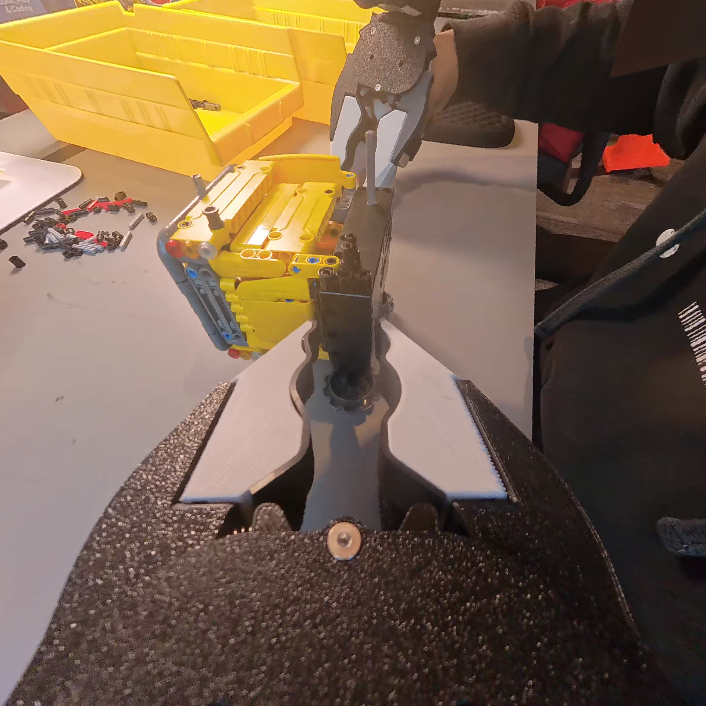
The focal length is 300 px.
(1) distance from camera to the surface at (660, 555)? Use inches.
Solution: 4.7 in.
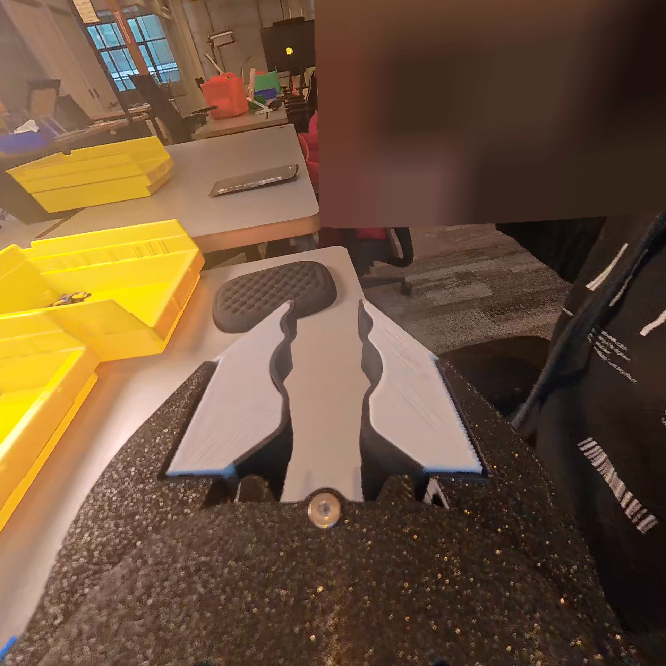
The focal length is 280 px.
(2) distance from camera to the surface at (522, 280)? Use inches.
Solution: 57.9 in.
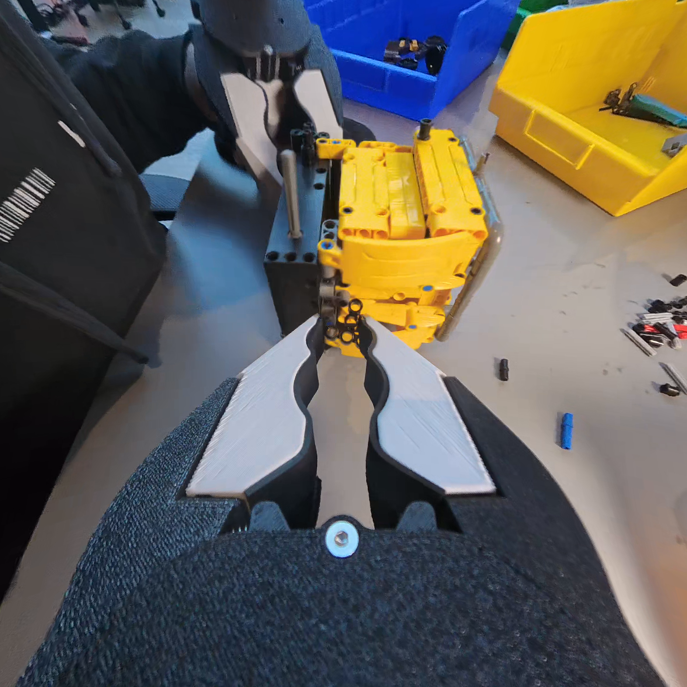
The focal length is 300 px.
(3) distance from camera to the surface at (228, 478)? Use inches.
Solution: 2.6 in.
